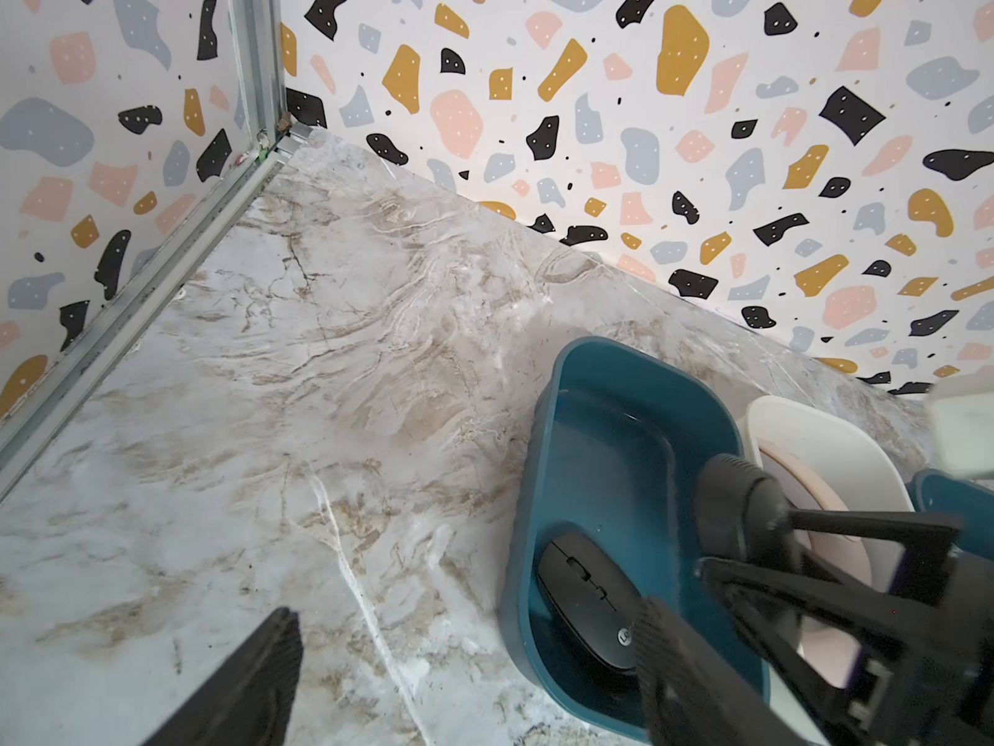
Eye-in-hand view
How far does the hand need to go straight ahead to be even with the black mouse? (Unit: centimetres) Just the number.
12.9
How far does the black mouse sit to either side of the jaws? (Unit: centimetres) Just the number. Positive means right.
8.6
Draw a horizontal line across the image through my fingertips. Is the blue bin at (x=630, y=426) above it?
yes
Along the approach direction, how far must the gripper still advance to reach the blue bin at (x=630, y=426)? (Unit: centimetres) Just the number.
26.4
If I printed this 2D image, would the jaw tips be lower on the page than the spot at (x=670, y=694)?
no
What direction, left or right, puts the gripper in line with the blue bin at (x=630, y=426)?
right
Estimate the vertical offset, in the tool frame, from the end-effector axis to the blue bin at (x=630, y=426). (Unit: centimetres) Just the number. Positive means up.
-11.3
